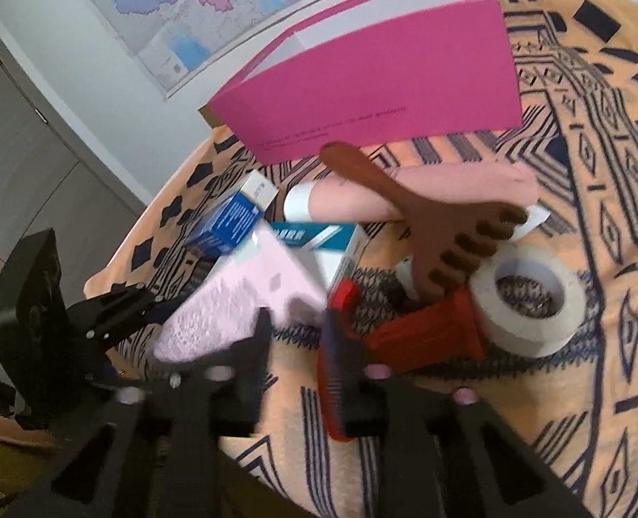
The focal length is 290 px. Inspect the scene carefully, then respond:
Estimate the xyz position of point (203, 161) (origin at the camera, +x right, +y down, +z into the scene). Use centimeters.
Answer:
(-20.5, -17.2, 47.4)

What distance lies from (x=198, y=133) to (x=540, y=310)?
885 millimetres

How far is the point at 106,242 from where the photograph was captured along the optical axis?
113.8cm

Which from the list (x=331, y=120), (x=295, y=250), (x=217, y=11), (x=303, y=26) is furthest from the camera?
(x=217, y=11)

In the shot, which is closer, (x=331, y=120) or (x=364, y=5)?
(x=331, y=120)

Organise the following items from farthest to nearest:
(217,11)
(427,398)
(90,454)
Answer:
(217,11) → (427,398) → (90,454)

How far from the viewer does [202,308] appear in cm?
16.0

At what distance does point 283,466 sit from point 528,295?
145 mm

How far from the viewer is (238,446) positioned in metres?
0.140

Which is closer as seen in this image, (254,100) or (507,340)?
(507,340)

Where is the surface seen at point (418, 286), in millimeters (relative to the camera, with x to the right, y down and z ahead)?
(40, 11, 112)

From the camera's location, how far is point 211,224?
0.653 ft

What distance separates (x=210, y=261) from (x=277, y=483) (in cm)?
20.7

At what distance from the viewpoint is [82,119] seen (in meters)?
0.919

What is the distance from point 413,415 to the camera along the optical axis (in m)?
0.064

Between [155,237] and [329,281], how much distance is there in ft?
1.106

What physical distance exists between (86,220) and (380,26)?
144.3cm

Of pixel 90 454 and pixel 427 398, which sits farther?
pixel 427 398

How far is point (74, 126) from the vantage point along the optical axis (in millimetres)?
920

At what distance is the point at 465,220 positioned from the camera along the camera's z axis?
119mm

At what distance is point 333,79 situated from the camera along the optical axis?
19.9 cm

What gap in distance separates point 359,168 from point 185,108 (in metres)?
0.741

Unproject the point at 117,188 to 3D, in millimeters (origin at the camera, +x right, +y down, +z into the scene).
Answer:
(-990, -341, 1171)
